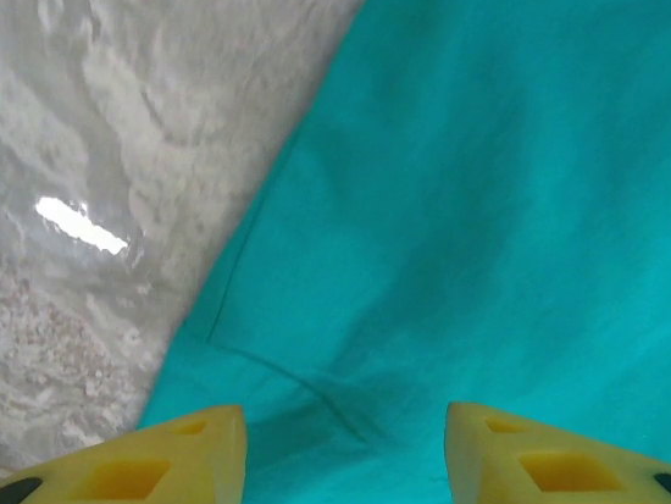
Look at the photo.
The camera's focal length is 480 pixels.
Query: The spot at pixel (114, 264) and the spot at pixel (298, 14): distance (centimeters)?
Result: 6.5 cm
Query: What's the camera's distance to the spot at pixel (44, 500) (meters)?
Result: 0.059 m
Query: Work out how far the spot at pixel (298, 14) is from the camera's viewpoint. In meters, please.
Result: 0.092 m
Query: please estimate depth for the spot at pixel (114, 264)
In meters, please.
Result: 0.104 m
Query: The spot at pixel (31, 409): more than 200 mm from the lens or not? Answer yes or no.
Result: no
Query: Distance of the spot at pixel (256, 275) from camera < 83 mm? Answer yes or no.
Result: no
